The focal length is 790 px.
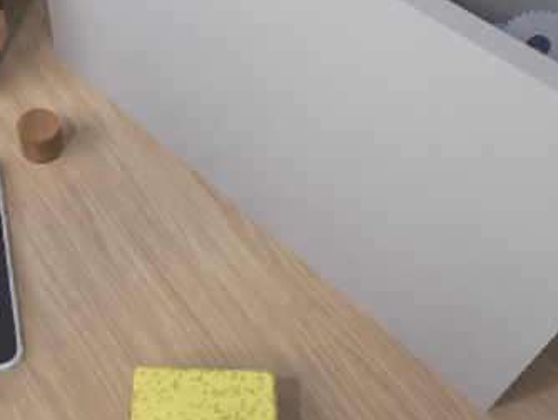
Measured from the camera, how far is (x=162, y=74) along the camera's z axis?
0.486 m

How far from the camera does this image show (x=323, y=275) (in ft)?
1.637

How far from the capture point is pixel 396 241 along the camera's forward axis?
1.394ft

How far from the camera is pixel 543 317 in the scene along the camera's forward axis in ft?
1.257

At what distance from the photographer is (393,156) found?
1.261 feet

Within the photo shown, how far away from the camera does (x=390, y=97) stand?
1.185 ft

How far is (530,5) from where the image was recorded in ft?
1.919

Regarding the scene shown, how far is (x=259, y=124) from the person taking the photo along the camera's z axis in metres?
0.446
